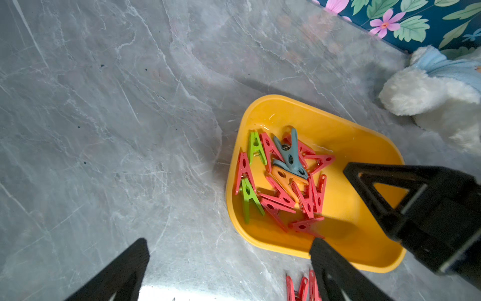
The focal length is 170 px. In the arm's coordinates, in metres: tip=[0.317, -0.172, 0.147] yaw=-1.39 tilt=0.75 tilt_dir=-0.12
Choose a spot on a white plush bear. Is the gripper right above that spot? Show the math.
White plush bear: at (429, 88)
Where the gripper would land: (206, 216)
Gap right in the picture ~ 0.337 m
Gap up in the picture ~ 0.177 m
Picture right, in the arm's axes = (cos(yaw), sin(yaw)) = (cos(-1.39), sin(-1.39)) = (0.180, -0.984)
Picture up, in the arm's axes = (-sin(yaw), cos(yaw)) = (0.984, 0.180)
Move = gap right * picture right + gap up * picture up = 0.337 * (0.180, -0.984) + 0.177 * (0.984, 0.180) = (0.235, -0.300) m
New position = tip + move = (0.317, -0.172) + (0.235, -0.300) = (0.552, -0.472) m
Length of the move = sqrt(0.235**2 + (-0.300)**2) = 0.381 m
Lined up (within 0.02 m)? 0.381 >= 0.02, so no
